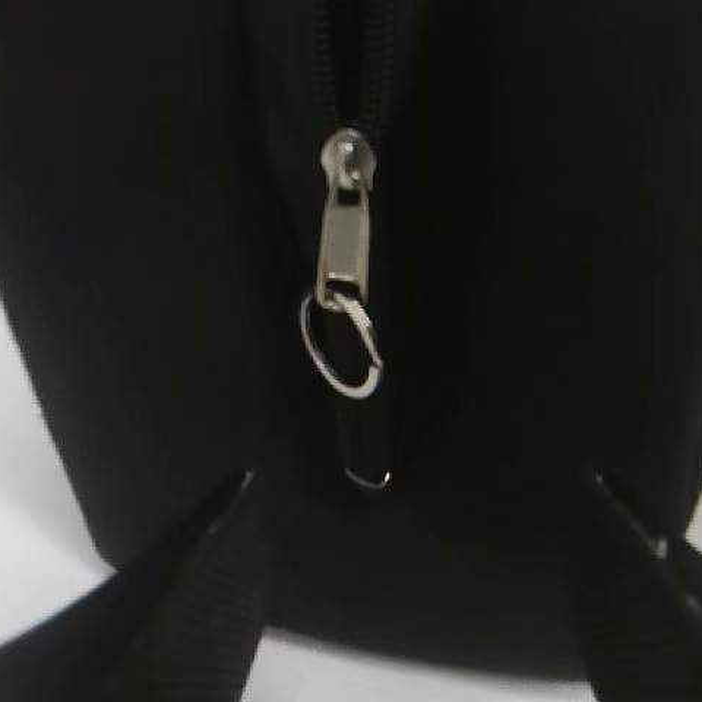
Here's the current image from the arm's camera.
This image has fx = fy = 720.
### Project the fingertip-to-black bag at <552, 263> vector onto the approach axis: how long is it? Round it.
1 inch

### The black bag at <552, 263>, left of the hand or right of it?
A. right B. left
A

